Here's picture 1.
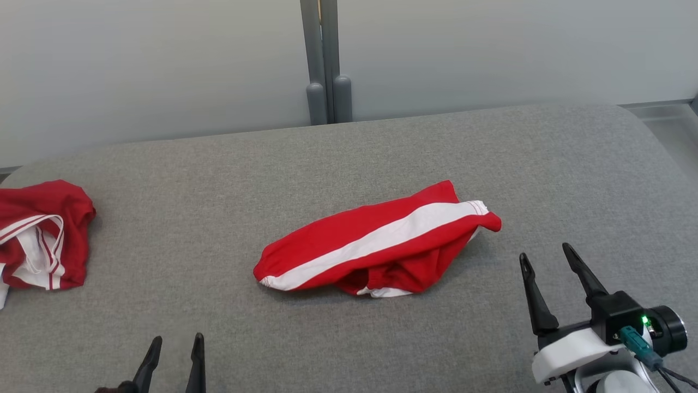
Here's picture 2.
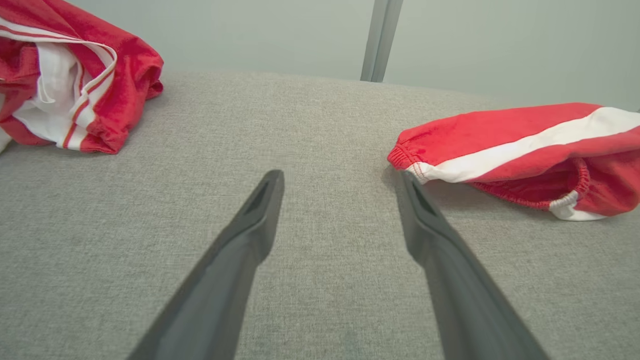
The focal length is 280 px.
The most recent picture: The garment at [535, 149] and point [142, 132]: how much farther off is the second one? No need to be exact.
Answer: around 7 centimetres
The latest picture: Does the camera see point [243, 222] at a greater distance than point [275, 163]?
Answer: no
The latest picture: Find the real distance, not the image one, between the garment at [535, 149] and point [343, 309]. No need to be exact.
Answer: around 18 centimetres
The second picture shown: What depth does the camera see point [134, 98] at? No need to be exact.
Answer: around 27 centimetres
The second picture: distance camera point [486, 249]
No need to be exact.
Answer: around 21 centimetres
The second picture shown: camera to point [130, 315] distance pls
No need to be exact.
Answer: around 16 centimetres
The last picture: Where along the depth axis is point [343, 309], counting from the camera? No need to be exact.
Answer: around 17 centimetres
